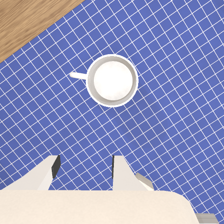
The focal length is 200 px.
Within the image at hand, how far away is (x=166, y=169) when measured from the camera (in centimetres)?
46.0

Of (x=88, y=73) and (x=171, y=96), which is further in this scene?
(x=171, y=96)

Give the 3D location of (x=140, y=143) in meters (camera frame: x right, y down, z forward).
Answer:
(0.063, 0.071, 0.452)

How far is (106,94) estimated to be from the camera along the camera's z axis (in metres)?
0.433

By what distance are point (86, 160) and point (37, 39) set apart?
0.279m

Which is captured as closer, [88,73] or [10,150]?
[88,73]

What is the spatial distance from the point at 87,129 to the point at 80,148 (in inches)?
1.76

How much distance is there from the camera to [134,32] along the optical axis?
0.416 metres

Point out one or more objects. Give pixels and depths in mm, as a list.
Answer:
- mug (111, 80): 429 mm

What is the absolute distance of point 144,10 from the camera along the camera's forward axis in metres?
0.409

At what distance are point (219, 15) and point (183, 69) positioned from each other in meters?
0.128

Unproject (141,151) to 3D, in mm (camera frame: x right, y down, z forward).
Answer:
(66, 88, 455)

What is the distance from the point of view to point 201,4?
40.4 centimetres

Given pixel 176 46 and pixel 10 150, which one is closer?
pixel 176 46

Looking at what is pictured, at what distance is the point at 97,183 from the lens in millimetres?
470

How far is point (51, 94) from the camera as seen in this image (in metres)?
0.441

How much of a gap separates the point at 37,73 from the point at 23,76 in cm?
3.1

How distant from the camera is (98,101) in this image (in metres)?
0.345
